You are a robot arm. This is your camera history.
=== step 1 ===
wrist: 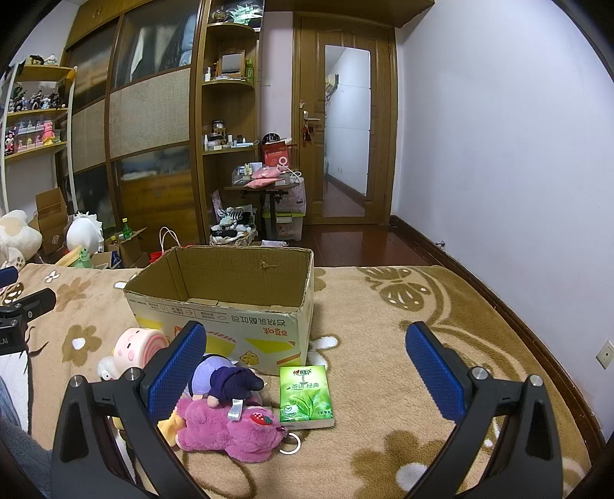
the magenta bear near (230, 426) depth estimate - 16.3cm
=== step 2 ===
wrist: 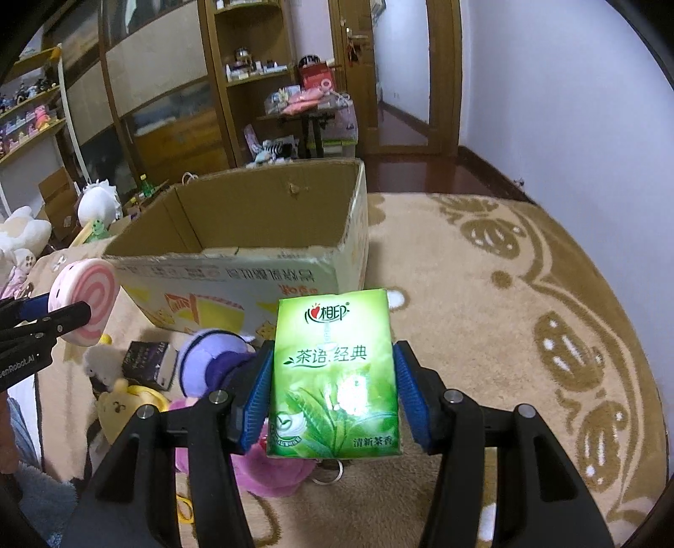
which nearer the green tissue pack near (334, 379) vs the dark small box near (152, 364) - the green tissue pack
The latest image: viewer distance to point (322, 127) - 110.8cm
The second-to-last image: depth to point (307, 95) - 160.5cm
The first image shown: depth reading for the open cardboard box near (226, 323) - 23.3cm
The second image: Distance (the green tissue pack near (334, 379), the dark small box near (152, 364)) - 20.6cm
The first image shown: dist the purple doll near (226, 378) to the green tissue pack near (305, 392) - 8.1cm
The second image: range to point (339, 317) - 11.0cm
